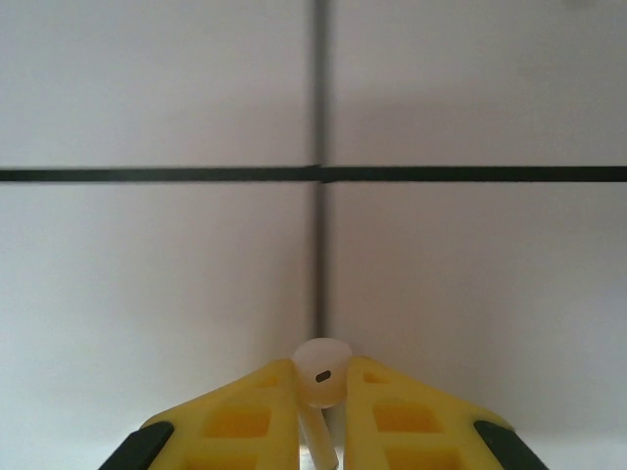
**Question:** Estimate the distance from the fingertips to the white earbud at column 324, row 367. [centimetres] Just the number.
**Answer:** 0.3

